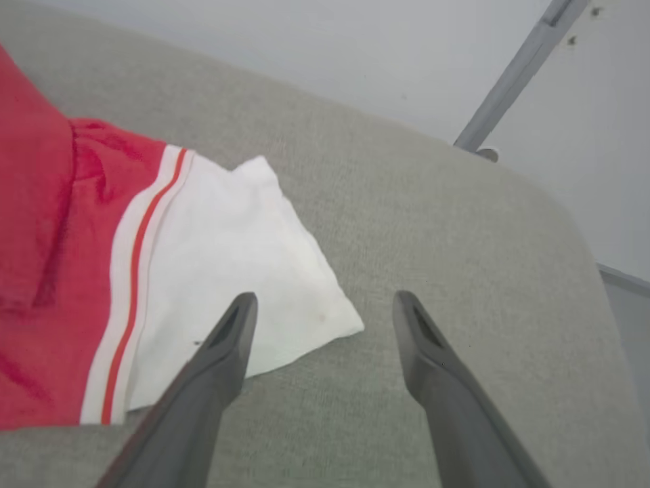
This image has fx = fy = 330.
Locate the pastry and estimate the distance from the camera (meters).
There isn't a pastry in this view.

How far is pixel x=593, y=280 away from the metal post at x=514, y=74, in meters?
about 0.299 m

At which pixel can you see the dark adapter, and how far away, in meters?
I don't see the dark adapter anywhere in the frame.

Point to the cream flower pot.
I can't find the cream flower pot in this picture.

